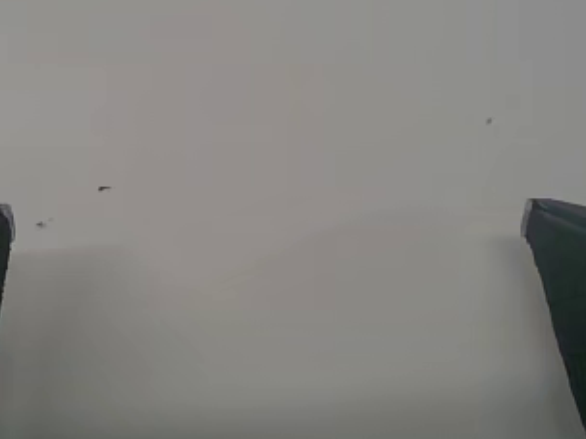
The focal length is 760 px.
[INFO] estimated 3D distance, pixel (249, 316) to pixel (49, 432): 0.03 m
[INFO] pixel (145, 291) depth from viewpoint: 0.11 m
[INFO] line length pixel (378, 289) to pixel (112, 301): 0.04 m
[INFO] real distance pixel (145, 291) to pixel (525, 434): 0.05 m
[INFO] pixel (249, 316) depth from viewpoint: 0.11 m
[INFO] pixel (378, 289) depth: 0.11 m
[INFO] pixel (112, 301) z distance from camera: 0.11 m
